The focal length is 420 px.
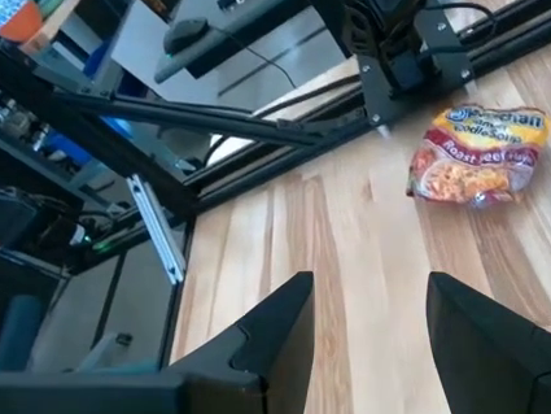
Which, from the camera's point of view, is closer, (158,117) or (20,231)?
(158,117)

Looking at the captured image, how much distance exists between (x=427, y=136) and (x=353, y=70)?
0.26 m

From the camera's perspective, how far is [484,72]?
44.3 centimetres

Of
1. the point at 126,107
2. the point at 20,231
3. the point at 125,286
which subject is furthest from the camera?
the point at 125,286

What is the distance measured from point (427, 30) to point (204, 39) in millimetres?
547

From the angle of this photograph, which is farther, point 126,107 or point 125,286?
point 125,286

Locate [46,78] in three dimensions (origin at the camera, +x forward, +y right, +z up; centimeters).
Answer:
(48.5, -24.1, 13.6)

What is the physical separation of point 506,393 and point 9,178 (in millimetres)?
2803

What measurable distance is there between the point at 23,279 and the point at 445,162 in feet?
8.35

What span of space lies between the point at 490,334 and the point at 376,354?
29.7 centimetres

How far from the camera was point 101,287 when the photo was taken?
7.576 feet

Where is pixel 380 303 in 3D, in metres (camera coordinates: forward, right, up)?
(0.367, 0.095, -0.087)

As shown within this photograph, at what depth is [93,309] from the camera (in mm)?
2217

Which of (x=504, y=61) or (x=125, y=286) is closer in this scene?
(x=504, y=61)

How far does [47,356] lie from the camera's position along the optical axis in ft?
7.30

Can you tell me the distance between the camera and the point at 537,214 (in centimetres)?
32.0

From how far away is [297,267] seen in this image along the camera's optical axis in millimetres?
459

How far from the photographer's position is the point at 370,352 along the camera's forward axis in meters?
0.35

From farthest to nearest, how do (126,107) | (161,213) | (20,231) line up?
(20,231) > (161,213) > (126,107)

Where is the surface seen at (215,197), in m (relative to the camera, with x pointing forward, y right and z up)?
(0.619, -0.082, 0.013)

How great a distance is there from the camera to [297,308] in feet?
0.26

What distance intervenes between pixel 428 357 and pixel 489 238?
11.4cm

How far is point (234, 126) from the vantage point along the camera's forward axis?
1.701 ft
